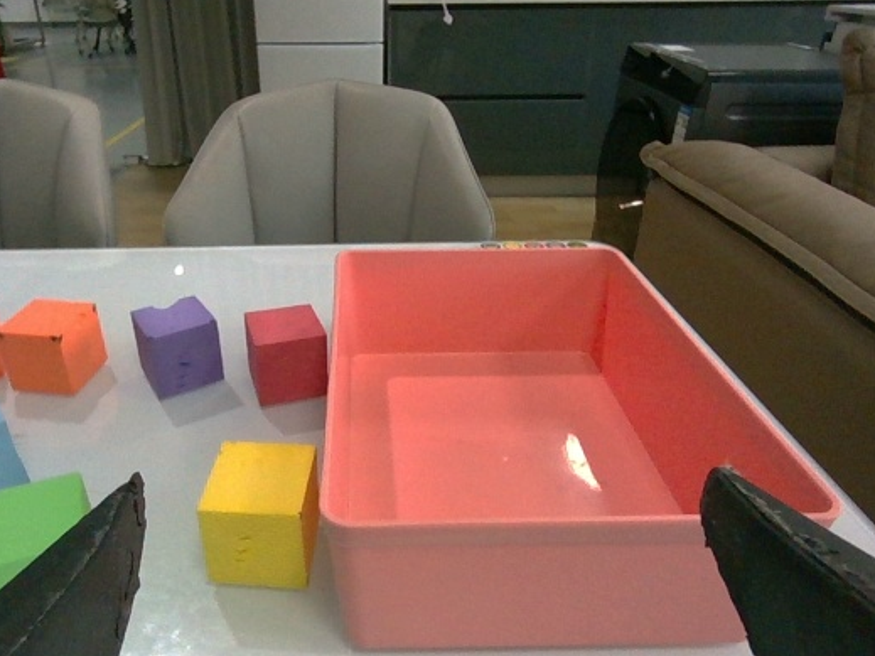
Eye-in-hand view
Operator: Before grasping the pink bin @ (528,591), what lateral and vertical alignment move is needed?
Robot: Right: 0.085 m, then down: 0.206 m.
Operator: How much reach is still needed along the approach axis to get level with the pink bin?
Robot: 0.151 m.
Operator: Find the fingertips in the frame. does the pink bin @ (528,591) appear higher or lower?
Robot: Lower.
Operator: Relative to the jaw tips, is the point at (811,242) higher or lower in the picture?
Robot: Higher.
